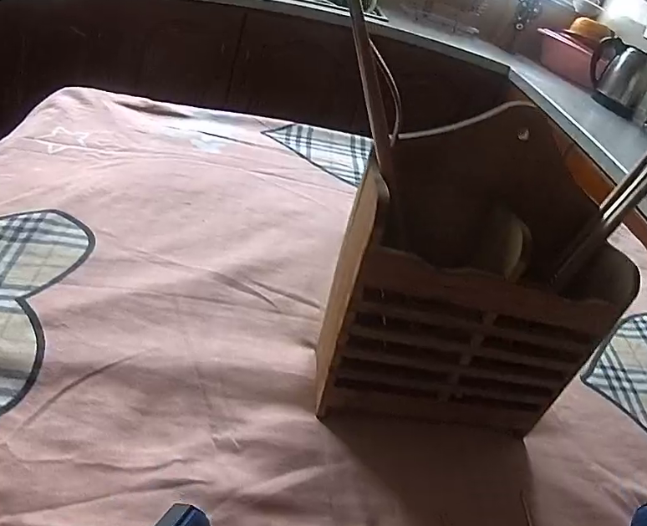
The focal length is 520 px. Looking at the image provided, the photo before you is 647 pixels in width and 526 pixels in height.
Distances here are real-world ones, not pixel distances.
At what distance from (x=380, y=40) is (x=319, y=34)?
15.9 cm

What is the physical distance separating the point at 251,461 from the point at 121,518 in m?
0.08

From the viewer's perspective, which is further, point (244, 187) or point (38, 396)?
point (244, 187)

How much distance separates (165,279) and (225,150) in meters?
0.22

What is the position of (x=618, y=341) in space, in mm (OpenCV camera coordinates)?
(278, 67, 427)

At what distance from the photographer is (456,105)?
137.7 centimetres

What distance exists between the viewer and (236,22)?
124.9 centimetres

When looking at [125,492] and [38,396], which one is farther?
[38,396]

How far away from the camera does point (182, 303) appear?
0.34 meters

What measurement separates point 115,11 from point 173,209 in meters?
1.11

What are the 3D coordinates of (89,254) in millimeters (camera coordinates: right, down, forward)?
(-173, -12, 355)

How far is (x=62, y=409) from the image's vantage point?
0.25 m

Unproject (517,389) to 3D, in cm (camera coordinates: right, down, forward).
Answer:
(11.3, 7.2, 28.0)

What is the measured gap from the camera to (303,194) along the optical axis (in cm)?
49.2

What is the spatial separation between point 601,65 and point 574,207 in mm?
1449

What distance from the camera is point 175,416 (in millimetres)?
264

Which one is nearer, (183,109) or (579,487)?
(579,487)

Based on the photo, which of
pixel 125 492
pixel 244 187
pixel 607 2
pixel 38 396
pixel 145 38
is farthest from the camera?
pixel 607 2

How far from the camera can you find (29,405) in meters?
0.24

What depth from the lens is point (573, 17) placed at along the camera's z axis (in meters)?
1.69

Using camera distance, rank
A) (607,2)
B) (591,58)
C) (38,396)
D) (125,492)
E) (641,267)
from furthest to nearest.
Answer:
(607,2), (591,58), (641,267), (38,396), (125,492)

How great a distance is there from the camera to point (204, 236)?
401mm

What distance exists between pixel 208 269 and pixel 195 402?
0.12 metres
